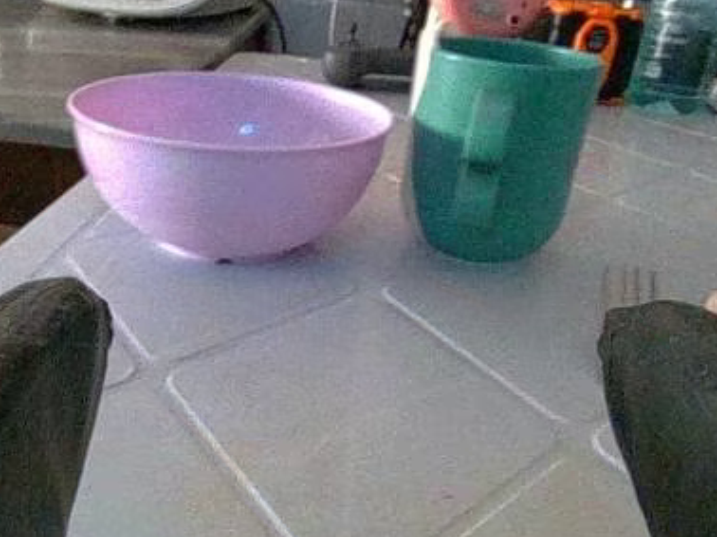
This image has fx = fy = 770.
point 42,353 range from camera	7.4 centimetres
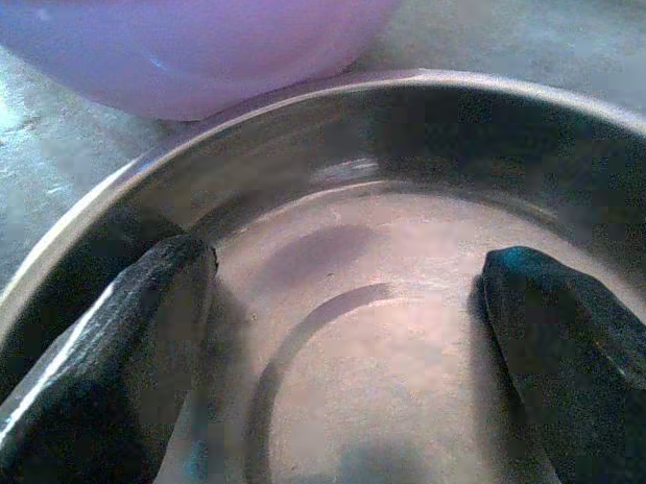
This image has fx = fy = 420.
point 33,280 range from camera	8.4 centimetres
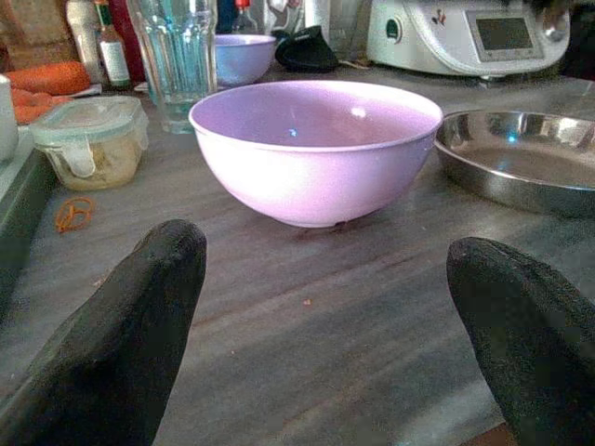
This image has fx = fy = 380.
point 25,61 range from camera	50.3 centimetres
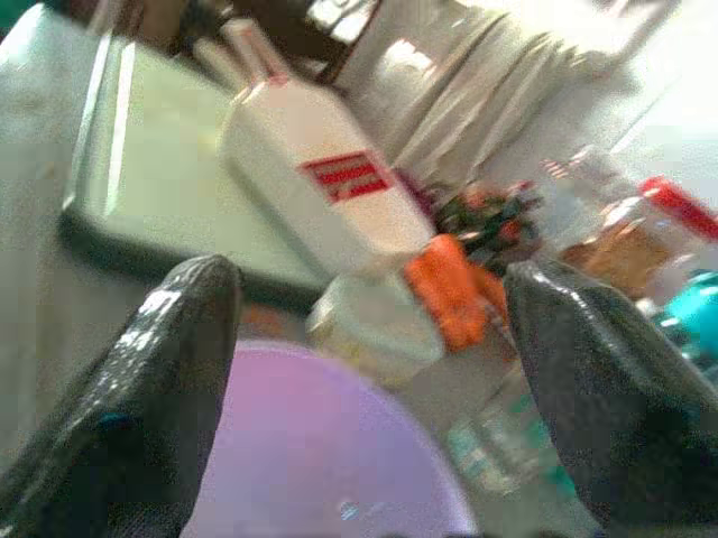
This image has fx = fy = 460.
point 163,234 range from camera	28.1 centimetres
